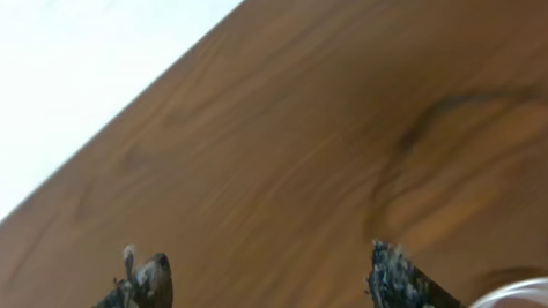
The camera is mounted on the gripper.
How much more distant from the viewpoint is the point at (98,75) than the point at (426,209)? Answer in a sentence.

Relative to the point at (426,209), the point at (98,75) is further back by 0.15 m.

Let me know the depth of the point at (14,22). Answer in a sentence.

From where the picture was taken, the point at (14,22) is about 0.36 m away.

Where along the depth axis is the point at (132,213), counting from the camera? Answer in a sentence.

Along the camera's viewing axis, the point at (132,213) is 0.43 m out.

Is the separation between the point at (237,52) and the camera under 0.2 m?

No.

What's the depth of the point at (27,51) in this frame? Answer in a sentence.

The photo places the point at (27,51) at a depth of 0.38 m.

